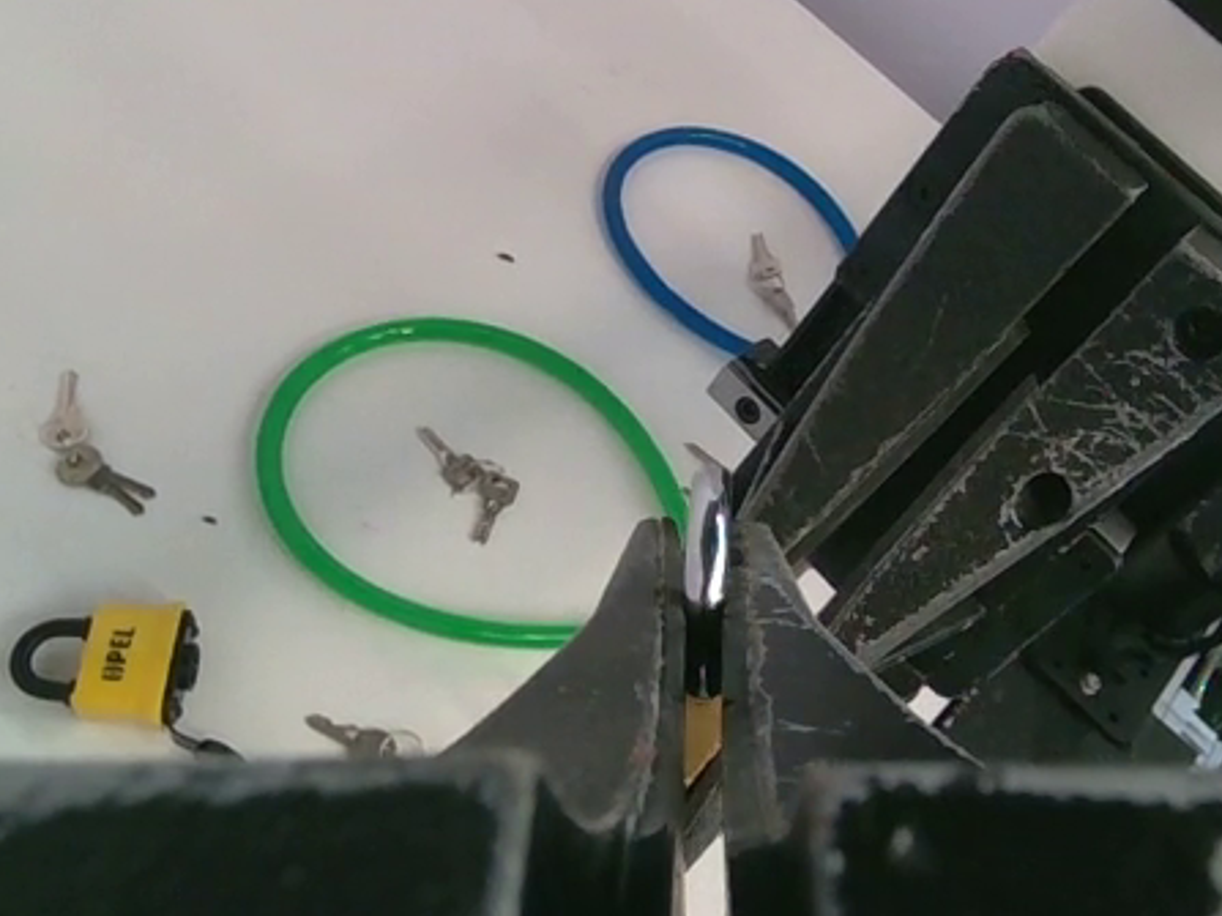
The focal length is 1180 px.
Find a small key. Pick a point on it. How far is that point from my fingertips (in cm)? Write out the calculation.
Where the fingertips would meet: pixel (709, 542), depth ~ 14.9 cm
Small key: pixel (83, 471), depth ~ 52.5 cm
Forward = object depth - fingertip depth = 52.5 - 14.9 = 37.6 cm
Right of the fingertips ~ -28.5 cm
Down from the fingertips ~ 1.4 cm
Total distance = sqrt(forward**2 + right**2 + down**2) = sqrt(37.6**2 + (-28.5)**2 + 1.4**2) = 47.2 cm
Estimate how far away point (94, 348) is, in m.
0.564
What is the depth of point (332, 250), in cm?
64.8
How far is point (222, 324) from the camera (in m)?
0.597
